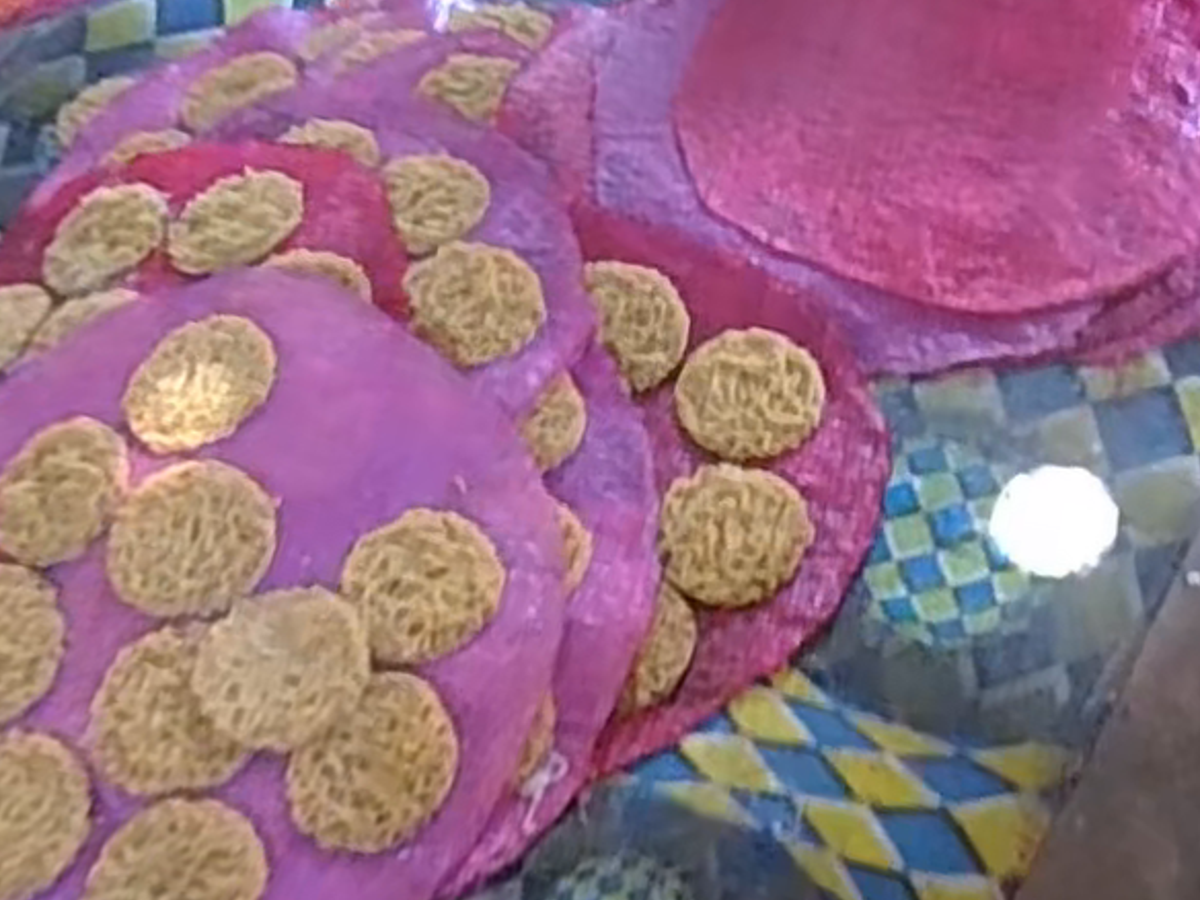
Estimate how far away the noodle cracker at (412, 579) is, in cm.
65.0
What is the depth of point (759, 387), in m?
0.726
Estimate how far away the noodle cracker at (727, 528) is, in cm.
68.2
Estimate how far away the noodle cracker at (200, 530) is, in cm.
64.8
